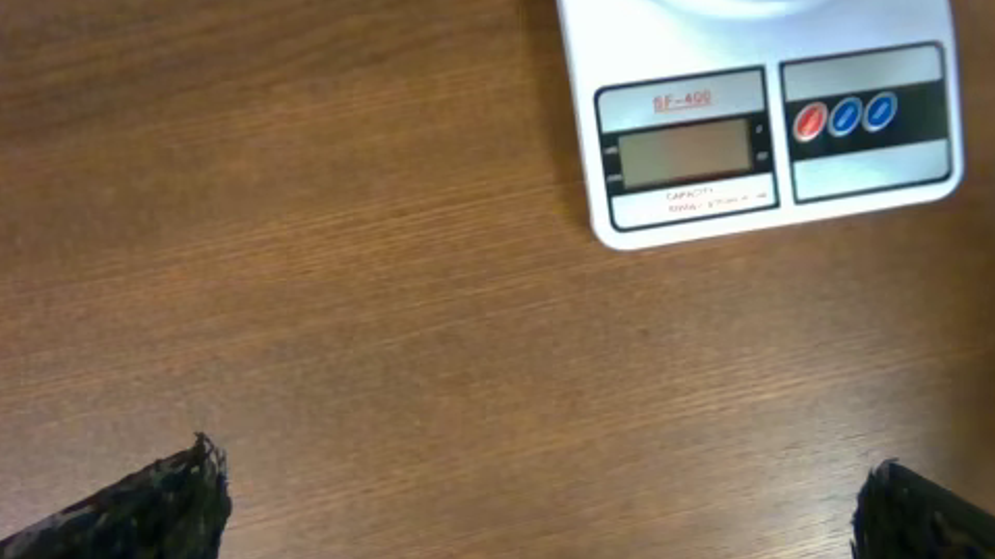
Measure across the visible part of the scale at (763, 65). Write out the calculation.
True size ≈ 15.3 cm
Edges: (570, 68), (947, 9)
Size in the image = √((947 - 570)² + (68 - 9)²) = 382 px
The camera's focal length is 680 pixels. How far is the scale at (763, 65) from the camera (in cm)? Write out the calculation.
Depth = focal length × true size / size in the image = 680 × 15.3 / 382 = 27.2 cm
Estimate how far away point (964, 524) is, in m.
0.076
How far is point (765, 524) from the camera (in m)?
0.278
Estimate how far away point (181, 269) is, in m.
0.263
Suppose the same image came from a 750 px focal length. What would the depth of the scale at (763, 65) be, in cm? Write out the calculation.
Depth = focal length × true size / size in the image = 750 × 15.3 / 382 = 30.0 cm
